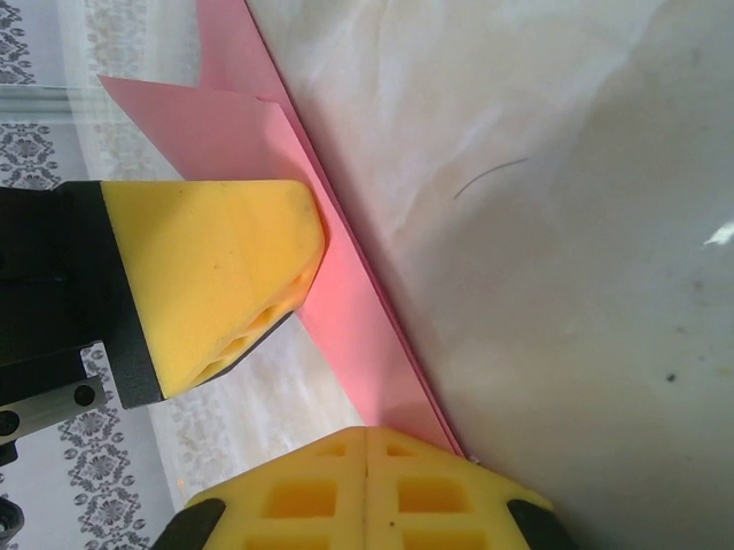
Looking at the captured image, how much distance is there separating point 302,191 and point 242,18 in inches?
2.15

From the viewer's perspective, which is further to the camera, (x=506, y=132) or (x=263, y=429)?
(x=263, y=429)

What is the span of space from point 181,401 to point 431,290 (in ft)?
0.99

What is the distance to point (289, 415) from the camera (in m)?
0.15

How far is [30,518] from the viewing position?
1.774 ft

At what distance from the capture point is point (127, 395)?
10.9 cm

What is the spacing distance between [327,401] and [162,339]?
0.04 meters

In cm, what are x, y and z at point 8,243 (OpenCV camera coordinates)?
(-7.9, -0.8, 9.8)

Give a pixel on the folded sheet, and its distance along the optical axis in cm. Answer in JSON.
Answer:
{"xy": [344, 298], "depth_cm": 9.9}

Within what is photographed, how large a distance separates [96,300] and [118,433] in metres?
0.59

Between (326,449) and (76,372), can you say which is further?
(76,372)

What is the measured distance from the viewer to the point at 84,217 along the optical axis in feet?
0.35

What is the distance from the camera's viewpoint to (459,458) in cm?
7.6

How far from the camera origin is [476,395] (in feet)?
0.24

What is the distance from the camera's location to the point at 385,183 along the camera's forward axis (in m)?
0.08

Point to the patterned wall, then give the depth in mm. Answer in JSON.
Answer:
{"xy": [34, 46], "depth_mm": 578}

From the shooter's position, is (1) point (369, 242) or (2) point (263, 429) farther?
(2) point (263, 429)

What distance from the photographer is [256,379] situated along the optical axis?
16.9 centimetres

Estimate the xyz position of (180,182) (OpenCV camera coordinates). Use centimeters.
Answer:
(-4.0, -2.1, 9.6)
